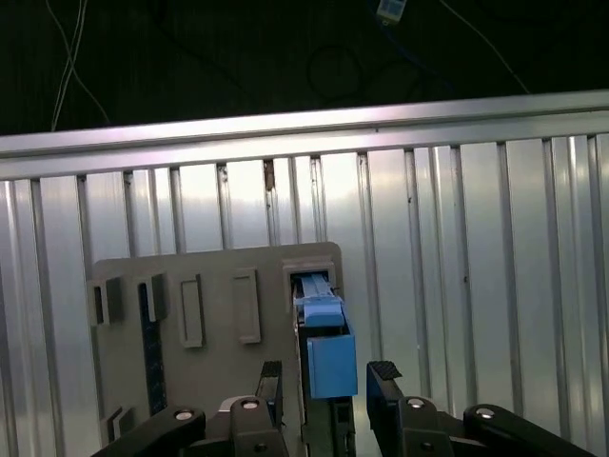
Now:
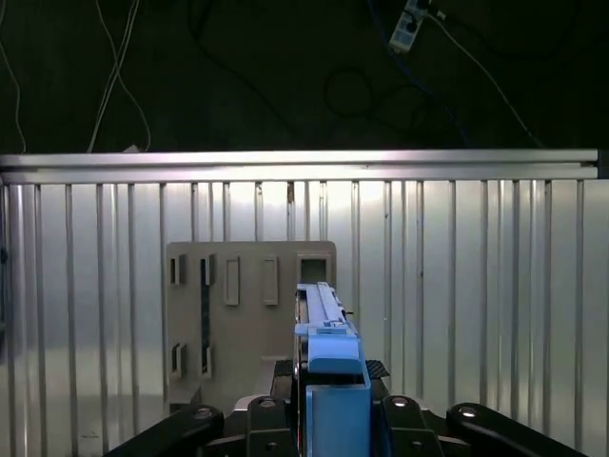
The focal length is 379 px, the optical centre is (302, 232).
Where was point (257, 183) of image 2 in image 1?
[219, 165]
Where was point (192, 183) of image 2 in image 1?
[125, 172]
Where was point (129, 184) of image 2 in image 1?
[33, 179]
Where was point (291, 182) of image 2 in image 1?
[269, 160]
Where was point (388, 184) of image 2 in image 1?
[410, 153]
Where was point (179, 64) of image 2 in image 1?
[141, 53]
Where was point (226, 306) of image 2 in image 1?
[186, 349]
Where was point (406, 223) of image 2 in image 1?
[440, 207]
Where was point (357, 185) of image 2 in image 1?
[364, 158]
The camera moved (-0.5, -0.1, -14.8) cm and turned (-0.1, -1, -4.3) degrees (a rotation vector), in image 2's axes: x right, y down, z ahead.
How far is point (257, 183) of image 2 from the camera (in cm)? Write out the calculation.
In image 1: (219, 165)
Lens distortion: small
Corrected for the turn = (219, 165) rotated by (0.1, 1, 4.3) degrees = (231, 159)
Parallax in x = 231 - 257 = -26 px
Pixels from centre = 231 - 302 = -71 px
Depth = (focal length * move right - pixels from centre * move ahead) / parallax = (379 * (-0.5) - (-71) * (-14.8)) / (-26) = (-189.5 - 1050.8) / (-26) = -1240.3 / (-26) = 47.7 cm
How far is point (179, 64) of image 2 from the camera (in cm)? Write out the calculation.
In image 1: (141, 53)
Lens distortion: small
Corrected for the turn = (141, 53) rotated by (0.1, 1, 4.3) degrees = (162, 42)
Parallax in y = 42 - 64 = -22 px
Pixels from centre = 42 - 232 = -190 px
Depth = (focal length * move down - pixels from centre * move ahead) / parallax = (379 * (-0.1) - (-190) * (-14.8)) / (-22) = (-37.9 - 2812) / (-22) = -2849.9 / (-22) = 129.5 cm
